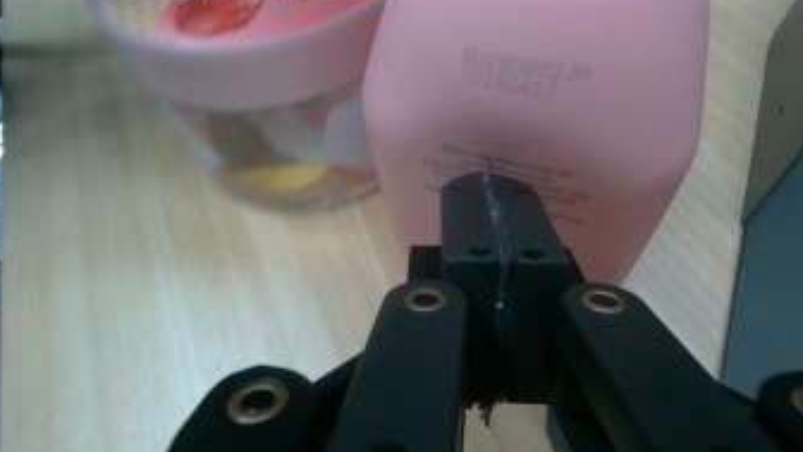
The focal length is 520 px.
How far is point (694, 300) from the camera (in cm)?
15.1
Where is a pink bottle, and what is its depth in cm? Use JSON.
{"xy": [536, 70], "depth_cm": 10.3}
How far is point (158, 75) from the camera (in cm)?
13.1
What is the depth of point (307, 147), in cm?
15.1
